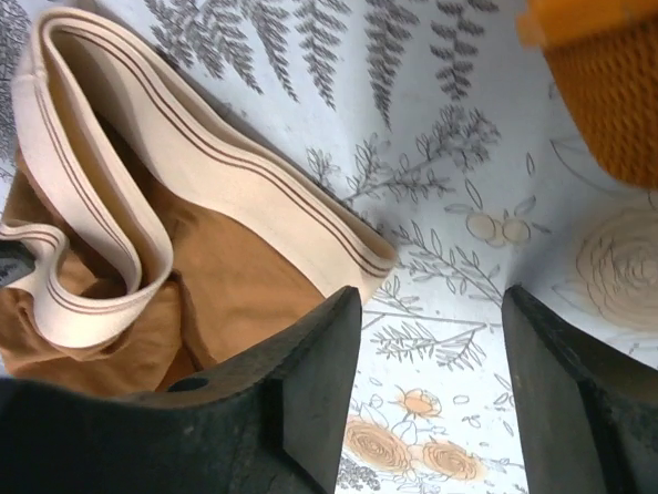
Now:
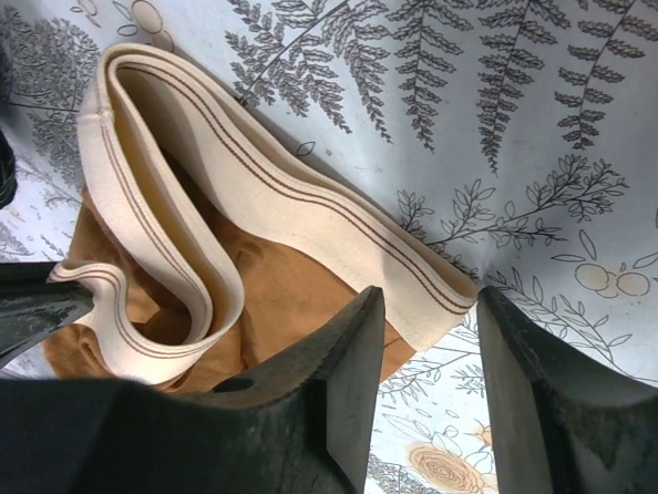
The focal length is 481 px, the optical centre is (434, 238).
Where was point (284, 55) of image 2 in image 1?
[197, 18]
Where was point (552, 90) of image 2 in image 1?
[427, 44]
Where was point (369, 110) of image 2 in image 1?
[276, 69]
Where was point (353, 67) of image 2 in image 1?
[259, 27]
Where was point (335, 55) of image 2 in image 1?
[242, 17]
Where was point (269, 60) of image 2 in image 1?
[185, 22]
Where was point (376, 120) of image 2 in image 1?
[282, 79]
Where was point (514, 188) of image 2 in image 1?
[406, 141]
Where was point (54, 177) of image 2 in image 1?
out of view
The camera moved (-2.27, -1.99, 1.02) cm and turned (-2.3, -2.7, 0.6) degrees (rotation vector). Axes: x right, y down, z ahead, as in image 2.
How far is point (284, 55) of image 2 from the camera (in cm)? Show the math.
In image 1: (197, 18)
Lens distortion: small
Corrected for the turn = (197, 18) rotated by (2.3, 2.7, -0.6) degrees = (218, 2)
Shift in x = 218 - 284 = -66 px
Pixels from centre = 218 - 434 = -216 px
Depth = (focal length × move right - pixels from centre × move ahead) / shift = (481 × (-2.27) - (-216) × 1.02) / (-66) = (-1091.87 - (-220.32)) / (-66) = -871.55 / (-66) = 13.2 cm
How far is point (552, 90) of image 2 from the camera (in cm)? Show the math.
In image 1: (427, 44)
Lens distortion: small
Corrected for the turn = (427, 44) rotated by (2.3, 2.7, -0.6) degrees = (448, 21)
Shift in x = 448 - 552 = -104 px
Pixels from centre = 448 - 434 = 14 px
Depth = (focal length × move right - pixels from centre × move ahead) / shift = (481 × (-2.27) - 14 × 1.02) / (-104) = (-1091.87 - 14.28) / (-104) = -1106.15 / (-104) = 10.6 cm
